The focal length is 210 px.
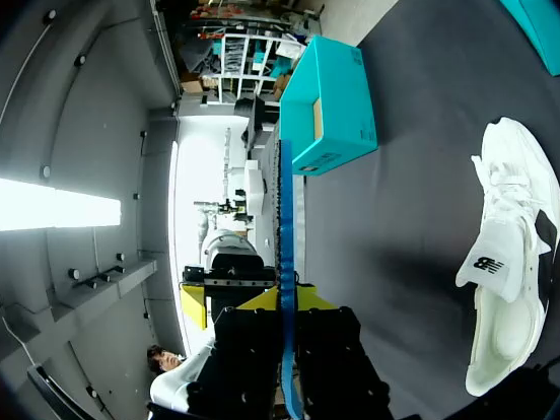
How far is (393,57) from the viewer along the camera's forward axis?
31.9cm

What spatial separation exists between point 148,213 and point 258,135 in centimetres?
311.3

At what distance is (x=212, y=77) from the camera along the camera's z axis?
3.420 meters

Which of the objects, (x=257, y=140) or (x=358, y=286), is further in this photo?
(x=257, y=140)

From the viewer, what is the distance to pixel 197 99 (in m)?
4.515

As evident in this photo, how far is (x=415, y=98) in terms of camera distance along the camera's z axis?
290 mm

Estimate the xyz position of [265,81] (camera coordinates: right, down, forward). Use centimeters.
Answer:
(-33.9, -274.2, 397.3)

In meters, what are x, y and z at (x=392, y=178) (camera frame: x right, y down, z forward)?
(0.223, -0.064, 0.381)

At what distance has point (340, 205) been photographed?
0.599 metres

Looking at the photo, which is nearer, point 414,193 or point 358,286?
point 414,193

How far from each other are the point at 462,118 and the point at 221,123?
17.006 ft

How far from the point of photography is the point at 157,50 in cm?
262.8

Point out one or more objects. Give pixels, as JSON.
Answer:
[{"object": "insole", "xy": [284, 213]}]

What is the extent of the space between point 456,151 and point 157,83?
194.88 inches

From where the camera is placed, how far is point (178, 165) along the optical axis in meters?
4.578

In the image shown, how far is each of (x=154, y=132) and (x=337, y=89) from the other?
5398 millimetres

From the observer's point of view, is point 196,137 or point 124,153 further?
point 196,137

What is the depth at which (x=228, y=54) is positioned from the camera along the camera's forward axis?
2789 millimetres
